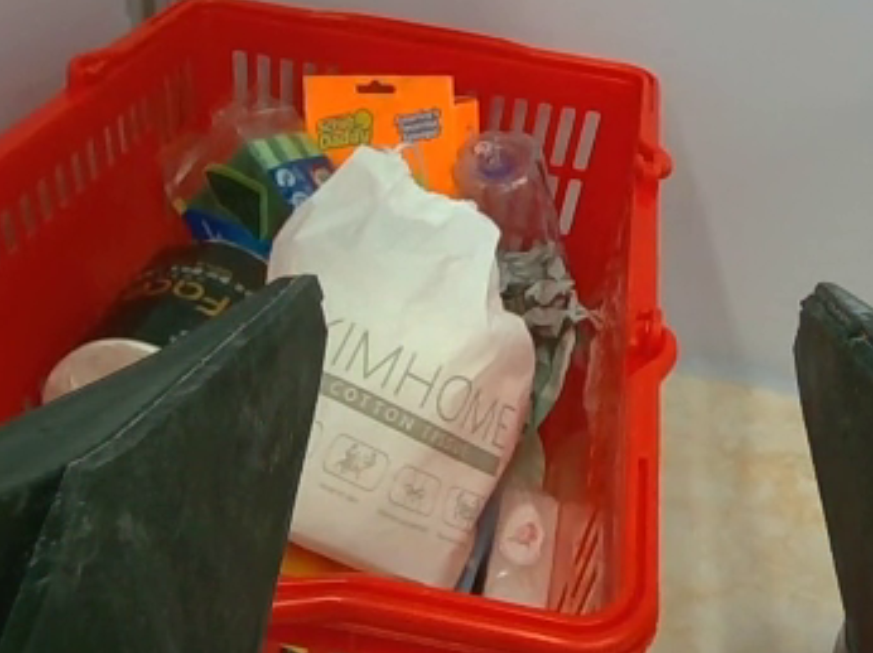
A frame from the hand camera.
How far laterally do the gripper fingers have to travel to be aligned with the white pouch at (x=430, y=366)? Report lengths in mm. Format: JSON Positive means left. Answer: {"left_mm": 50}
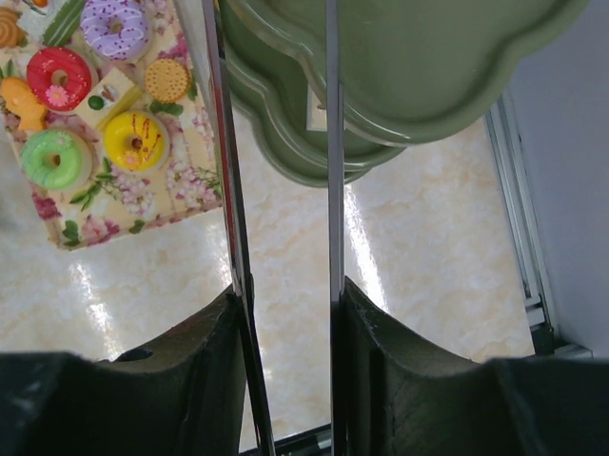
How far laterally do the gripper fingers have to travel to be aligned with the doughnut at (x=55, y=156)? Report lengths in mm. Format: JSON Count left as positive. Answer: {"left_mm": 267}
